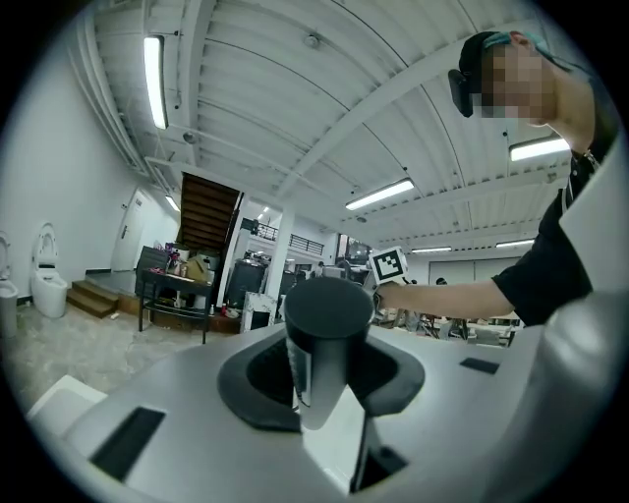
Can you tell how far the staircase @ (206, 212) is from the camera?
A: 2.95 m B: 5.67 m
=> A: 2.95 m
Can you tell how far the point at (275, 320) is from the camera?
A: 2.82 m B: 7.24 m C: 4.52 m
=> A: 2.82 m
Can you tell how far the point at (258, 140) is from the camera?
A: 0.96 m B: 1.68 m
=> B: 1.68 m
Can you tell how far the point at (319, 256) is from the camera?
A: 6.37 m B: 12.25 m
=> A: 6.37 m
Can you tell how far the point at (248, 294) is from the camera?
A: 4.24 m B: 2.23 m
=> B: 2.23 m
